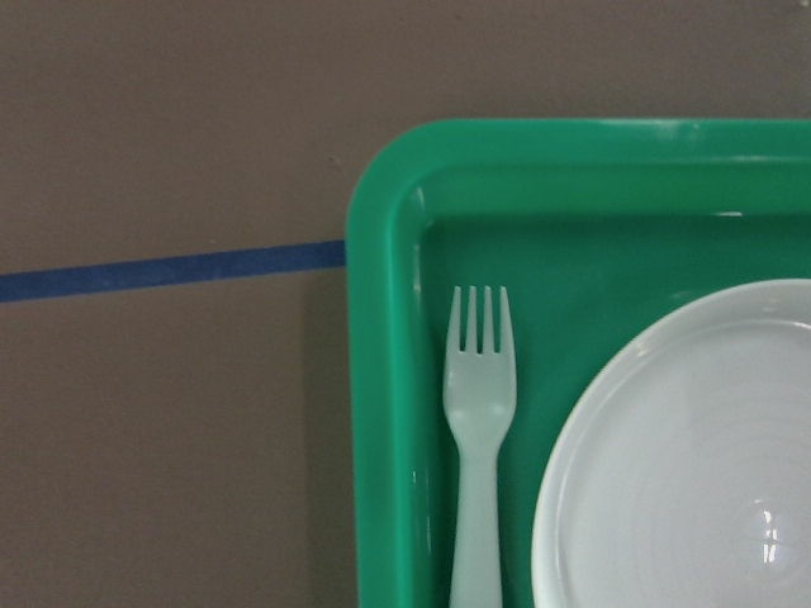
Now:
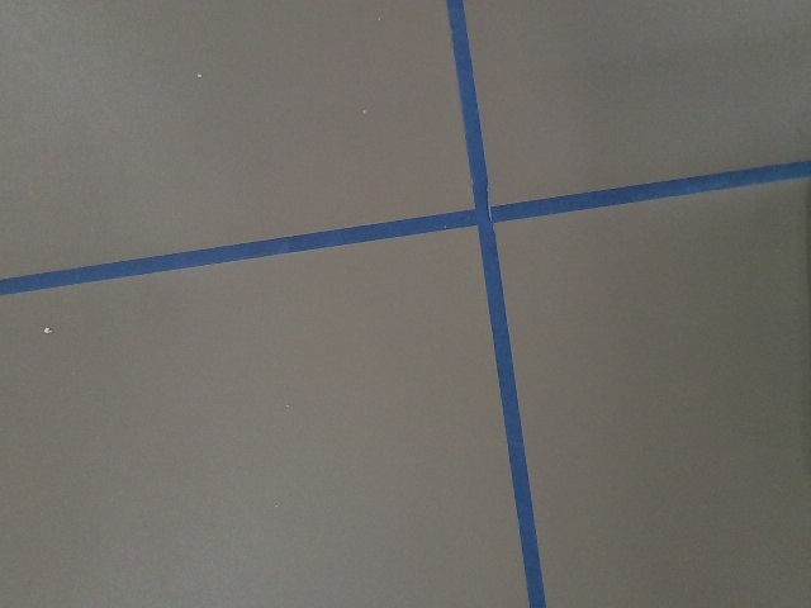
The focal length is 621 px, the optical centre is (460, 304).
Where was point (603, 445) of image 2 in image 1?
out of view
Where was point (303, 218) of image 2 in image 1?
out of view
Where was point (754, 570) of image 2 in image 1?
out of view
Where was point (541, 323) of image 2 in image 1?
out of view
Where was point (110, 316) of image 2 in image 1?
out of view
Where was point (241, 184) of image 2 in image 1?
out of view
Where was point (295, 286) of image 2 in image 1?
out of view
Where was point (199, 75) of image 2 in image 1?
out of view
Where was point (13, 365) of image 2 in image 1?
out of view
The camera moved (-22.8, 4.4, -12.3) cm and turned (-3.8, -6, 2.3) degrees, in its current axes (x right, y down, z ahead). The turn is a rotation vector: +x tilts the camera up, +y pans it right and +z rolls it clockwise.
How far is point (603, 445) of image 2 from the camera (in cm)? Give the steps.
Match in image 1: out of view, so can't triangulate
Depth ~ 38.8 cm
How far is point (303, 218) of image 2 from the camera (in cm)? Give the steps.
Match in image 1: out of view, so can't triangulate
Depth ~ 39.0 cm
